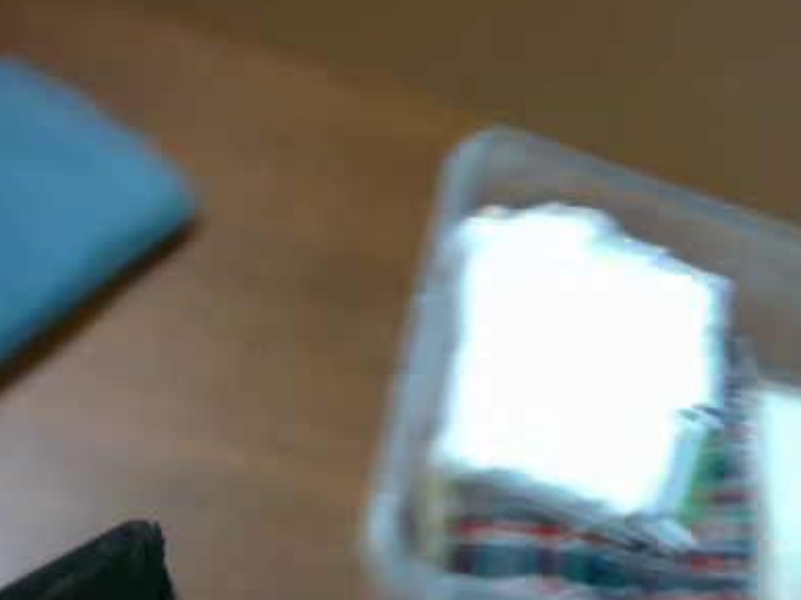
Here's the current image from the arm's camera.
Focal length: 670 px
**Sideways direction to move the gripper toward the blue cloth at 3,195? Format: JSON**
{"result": "left"}

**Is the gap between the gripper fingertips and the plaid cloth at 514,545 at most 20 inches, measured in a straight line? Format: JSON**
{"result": true}

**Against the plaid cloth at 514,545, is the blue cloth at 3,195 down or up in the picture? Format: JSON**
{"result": "up"}

